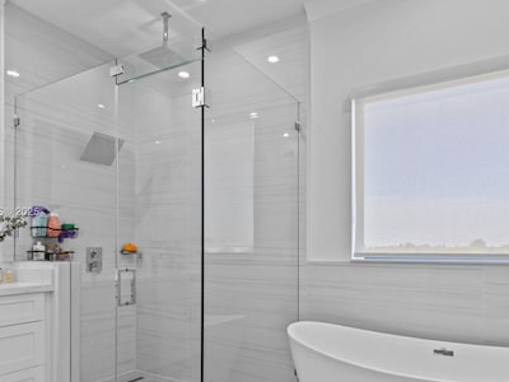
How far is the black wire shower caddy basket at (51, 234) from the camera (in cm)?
267.6
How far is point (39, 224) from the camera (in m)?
2.672
